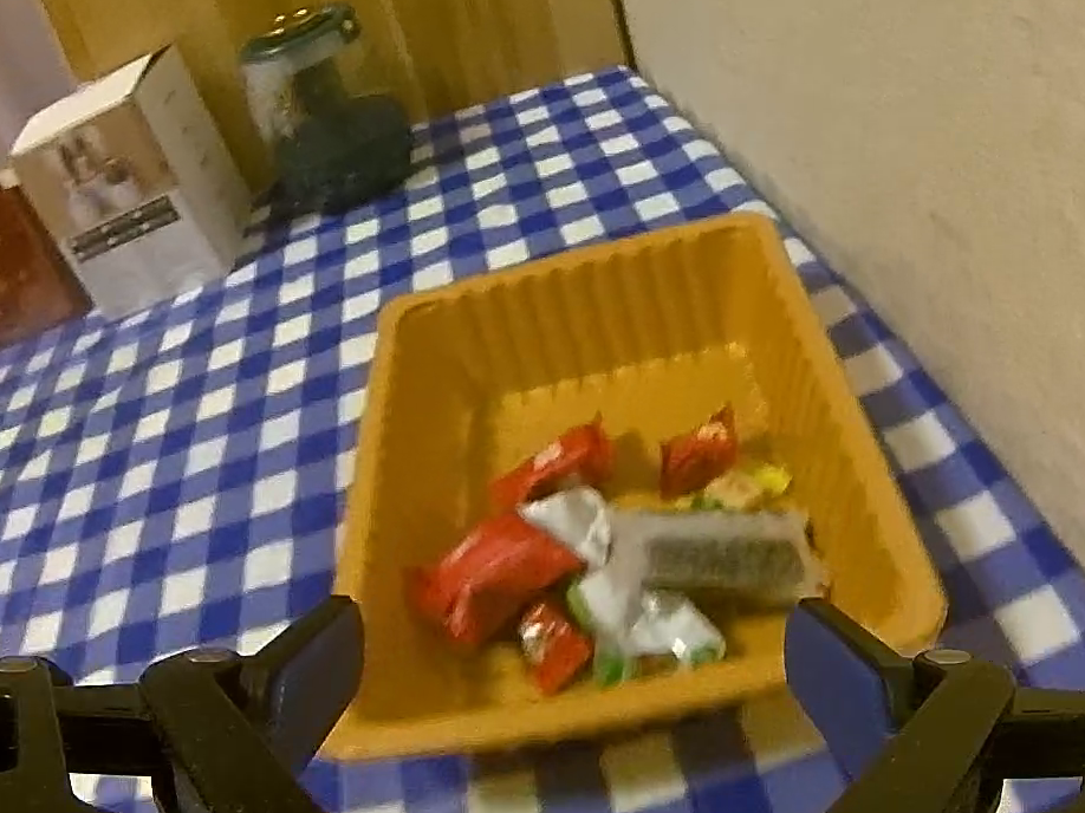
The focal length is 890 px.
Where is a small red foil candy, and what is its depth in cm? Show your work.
Location: (697, 455)
Opposite edges: (659, 479), (735, 433)
Apparent span = √((735 − 659)² + (479 − 433)²) = 89 px
True span ≈ 4.1 cm
Distance = focal length × true span ÷ apparent span = 890 × 4.1 ÷ 89 = 41.0 cm
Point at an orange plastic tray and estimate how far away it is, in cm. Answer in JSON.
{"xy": [671, 326], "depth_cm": 47.9}
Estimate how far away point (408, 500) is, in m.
0.395
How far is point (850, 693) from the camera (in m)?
0.103
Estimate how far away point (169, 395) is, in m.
0.602
